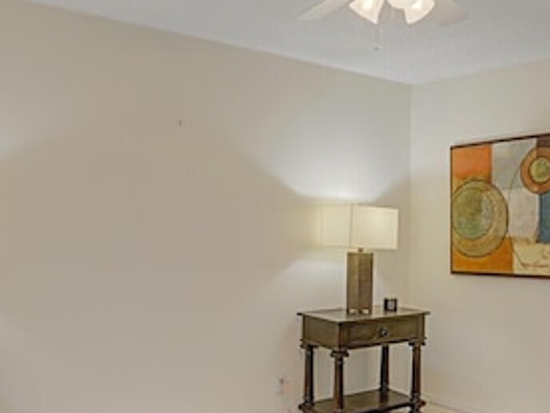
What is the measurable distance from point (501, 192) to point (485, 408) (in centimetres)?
149

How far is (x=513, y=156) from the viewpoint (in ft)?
13.7

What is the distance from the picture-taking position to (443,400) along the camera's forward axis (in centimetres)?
461

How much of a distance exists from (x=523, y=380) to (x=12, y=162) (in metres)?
3.29

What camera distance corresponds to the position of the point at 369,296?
4273 mm

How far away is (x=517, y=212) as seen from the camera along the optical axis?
413 centimetres

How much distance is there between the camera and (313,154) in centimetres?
442

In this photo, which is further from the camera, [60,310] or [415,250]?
[415,250]

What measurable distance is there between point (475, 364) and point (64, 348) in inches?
106

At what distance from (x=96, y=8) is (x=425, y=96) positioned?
2.47 meters

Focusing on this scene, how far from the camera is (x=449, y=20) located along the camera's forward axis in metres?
2.56

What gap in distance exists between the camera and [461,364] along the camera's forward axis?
177 inches

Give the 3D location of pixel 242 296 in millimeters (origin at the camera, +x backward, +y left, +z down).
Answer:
(-4072, 195, 566)

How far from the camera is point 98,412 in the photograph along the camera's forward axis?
11.7ft

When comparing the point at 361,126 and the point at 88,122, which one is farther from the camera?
the point at 361,126

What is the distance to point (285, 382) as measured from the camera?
424 centimetres

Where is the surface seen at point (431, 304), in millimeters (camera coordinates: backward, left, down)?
(-4762, -1184, 738)

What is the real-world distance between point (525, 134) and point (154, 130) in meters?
2.33

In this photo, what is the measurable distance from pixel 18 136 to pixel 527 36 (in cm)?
278

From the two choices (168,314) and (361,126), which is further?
(361,126)

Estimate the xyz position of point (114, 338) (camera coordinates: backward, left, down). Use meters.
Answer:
(-3.62, 0.86, 0.72)
